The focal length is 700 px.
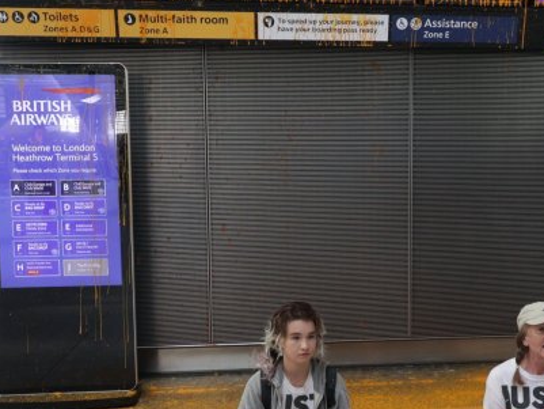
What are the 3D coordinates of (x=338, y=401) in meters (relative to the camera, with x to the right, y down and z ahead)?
(0.34, 0.97, 3.46)

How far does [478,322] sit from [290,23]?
3.08 metres

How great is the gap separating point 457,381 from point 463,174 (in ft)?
5.84

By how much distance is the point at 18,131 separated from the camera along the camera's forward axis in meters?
5.35

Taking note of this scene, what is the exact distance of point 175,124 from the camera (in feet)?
19.6

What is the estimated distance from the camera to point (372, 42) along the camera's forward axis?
224 inches

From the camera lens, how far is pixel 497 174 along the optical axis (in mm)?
6075

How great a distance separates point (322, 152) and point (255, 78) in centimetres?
86

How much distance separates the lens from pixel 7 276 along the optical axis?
545cm

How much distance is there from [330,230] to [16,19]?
118 inches

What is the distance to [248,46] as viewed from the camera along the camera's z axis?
585cm

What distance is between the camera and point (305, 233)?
6076 millimetres

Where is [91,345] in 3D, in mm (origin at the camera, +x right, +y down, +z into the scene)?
(-1371, 1083, 5509)

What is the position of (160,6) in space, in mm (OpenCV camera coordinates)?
(-857, -1554, 5530)

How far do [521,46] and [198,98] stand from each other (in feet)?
9.03

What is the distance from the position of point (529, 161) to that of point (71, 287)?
4.00m

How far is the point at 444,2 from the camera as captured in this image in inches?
220

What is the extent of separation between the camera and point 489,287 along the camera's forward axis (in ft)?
20.1
